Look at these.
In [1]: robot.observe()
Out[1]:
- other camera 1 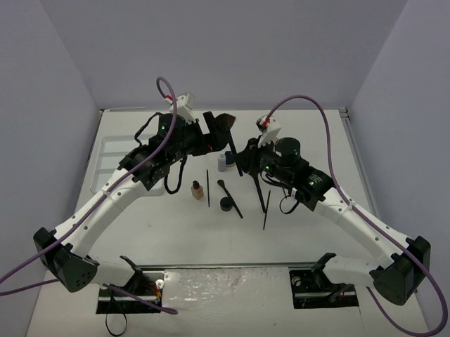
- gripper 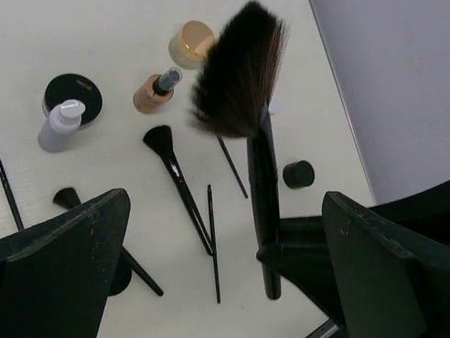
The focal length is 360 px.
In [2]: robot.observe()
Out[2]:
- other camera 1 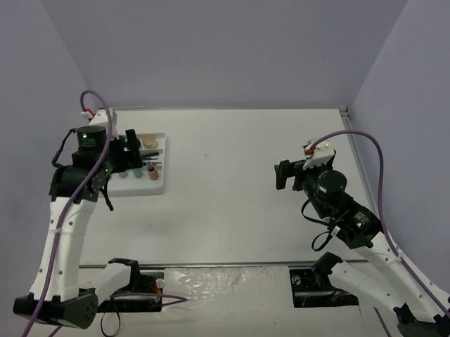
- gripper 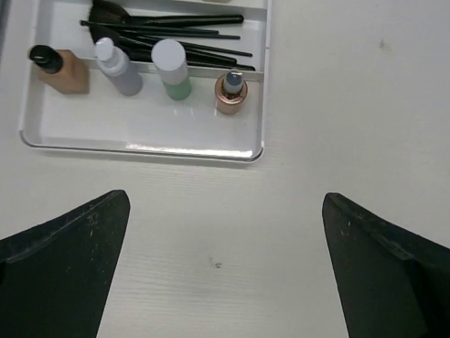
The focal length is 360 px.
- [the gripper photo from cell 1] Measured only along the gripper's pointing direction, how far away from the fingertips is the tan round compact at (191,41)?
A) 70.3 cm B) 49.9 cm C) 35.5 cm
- C) 35.5 cm
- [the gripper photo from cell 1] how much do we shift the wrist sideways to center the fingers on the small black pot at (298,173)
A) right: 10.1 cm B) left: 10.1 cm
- A) right: 10.1 cm
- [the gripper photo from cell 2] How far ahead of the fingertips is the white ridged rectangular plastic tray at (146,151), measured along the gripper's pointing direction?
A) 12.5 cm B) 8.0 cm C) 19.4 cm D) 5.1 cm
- C) 19.4 cm
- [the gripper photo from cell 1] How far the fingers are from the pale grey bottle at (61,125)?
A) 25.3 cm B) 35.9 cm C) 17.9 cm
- A) 25.3 cm
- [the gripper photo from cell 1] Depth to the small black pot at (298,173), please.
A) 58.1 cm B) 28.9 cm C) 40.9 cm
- A) 58.1 cm
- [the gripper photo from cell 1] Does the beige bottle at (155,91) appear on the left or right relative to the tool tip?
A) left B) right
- A) left
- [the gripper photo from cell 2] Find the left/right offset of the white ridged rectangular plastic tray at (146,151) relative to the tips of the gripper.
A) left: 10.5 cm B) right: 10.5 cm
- A) left: 10.5 cm
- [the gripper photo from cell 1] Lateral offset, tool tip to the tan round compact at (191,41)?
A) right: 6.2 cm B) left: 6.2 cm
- B) left: 6.2 cm
